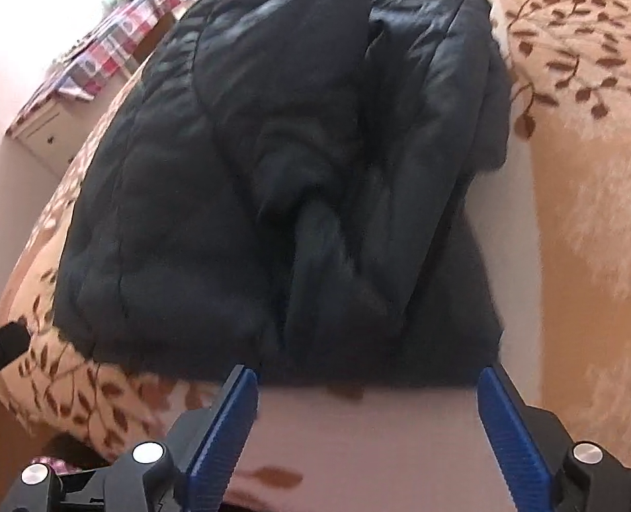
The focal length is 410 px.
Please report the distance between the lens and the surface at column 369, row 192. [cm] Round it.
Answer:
Roughly 16 cm from the viewpoint.
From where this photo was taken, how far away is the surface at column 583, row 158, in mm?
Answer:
Maybe 211 mm.
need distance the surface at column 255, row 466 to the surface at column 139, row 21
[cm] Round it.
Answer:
They're about 185 cm apart.
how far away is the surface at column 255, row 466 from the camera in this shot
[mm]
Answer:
About 219 mm from the camera.
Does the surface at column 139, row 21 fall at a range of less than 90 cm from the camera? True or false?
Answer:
false
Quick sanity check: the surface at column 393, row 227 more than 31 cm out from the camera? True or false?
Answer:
false
